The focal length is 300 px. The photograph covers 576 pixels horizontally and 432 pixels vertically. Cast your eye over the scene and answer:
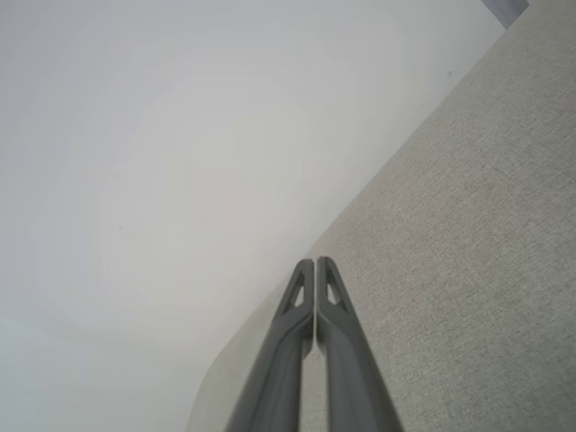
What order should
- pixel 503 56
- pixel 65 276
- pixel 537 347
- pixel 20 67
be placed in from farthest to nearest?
pixel 65 276
pixel 20 67
pixel 503 56
pixel 537 347

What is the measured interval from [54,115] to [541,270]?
22.24 inches

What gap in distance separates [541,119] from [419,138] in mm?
154

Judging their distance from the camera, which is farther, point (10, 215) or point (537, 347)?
point (10, 215)

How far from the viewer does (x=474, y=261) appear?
0.19 meters

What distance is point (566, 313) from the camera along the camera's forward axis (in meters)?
0.14

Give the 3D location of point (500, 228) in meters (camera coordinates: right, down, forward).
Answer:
(0.143, 0.008, 0.188)

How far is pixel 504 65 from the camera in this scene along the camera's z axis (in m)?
0.27

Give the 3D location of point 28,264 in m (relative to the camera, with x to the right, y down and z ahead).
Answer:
(-0.438, 0.083, 0.515)

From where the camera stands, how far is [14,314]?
552mm

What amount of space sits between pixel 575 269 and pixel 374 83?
375 millimetres

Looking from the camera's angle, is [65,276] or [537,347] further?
[65,276]

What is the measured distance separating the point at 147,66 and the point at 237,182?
7.79 inches

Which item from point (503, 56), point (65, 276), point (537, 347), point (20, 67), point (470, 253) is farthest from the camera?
point (65, 276)

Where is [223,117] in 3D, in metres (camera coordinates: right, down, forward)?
(-0.093, -0.143, 0.436)

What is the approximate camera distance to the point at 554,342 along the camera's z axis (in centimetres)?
13.6

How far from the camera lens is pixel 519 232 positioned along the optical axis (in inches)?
6.89

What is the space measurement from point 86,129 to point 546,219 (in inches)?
20.88

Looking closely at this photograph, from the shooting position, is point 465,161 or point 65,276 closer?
point 465,161

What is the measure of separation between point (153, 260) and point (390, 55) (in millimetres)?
510

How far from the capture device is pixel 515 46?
276mm

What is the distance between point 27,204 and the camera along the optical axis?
471 millimetres

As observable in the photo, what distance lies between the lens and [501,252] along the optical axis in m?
0.18
